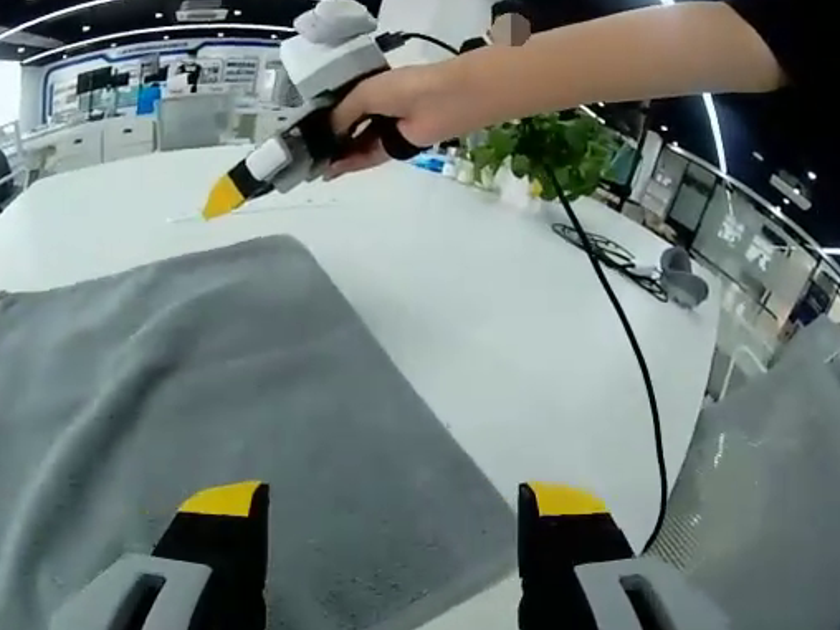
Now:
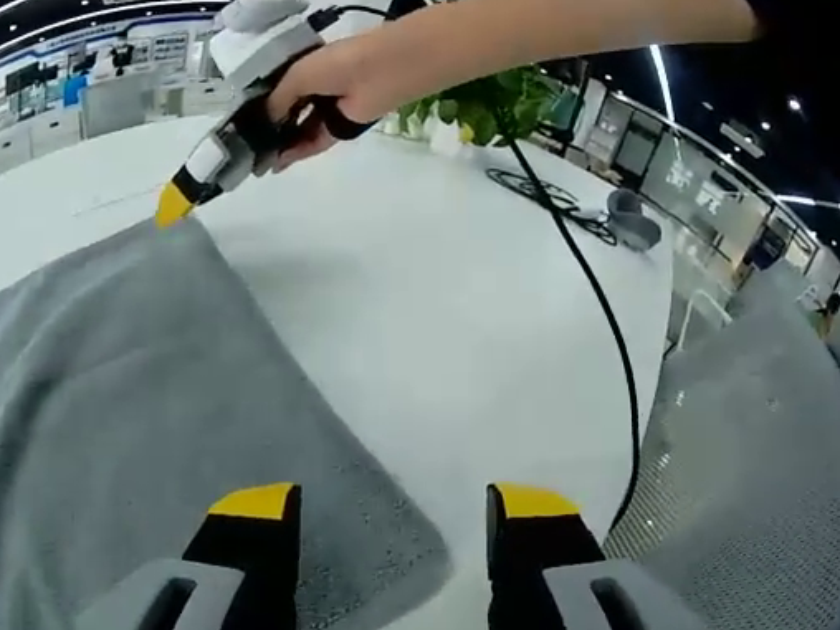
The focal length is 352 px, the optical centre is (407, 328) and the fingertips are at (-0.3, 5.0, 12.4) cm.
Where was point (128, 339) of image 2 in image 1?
[243, 342]
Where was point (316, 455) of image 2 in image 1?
[421, 453]
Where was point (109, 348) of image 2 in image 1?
[226, 347]
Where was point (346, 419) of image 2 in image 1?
[445, 425]
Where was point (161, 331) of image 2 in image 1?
[275, 338]
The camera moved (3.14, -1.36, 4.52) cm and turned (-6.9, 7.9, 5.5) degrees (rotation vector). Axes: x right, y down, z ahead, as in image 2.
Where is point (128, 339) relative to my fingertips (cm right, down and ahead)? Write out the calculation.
Same point in image 1: (243, 342)
Lens distortion: too large to triangulate
Estimated depth ≈ 17.6 cm
Right of the camera ≈ -18.2 cm
Down from the camera ≈ 0.8 cm
From the fingertips = (right, down, depth) - fingertips = (-18.2, 0.8, 17.6) - (-0.3, 5.0, 12.4) = (-17.9, -4.2, 5.2) cm
Between the fingers? no
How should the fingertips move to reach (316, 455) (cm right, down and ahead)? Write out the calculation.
Same point in image 1: (421, 453)
Lens distortion: too large to triangulate
Estimated depth ≈ 16.0 cm
Right of the camera ≈ -4.4 cm
Down from the camera ≈ 6.2 cm
From the fingertips = (right, down, depth) - fingertips = (-4.4, 6.2, 16.0) - (-0.3, 5.0, 12.4) = (-4.1, 1.2, 3.6) cm
Between the fingers? no
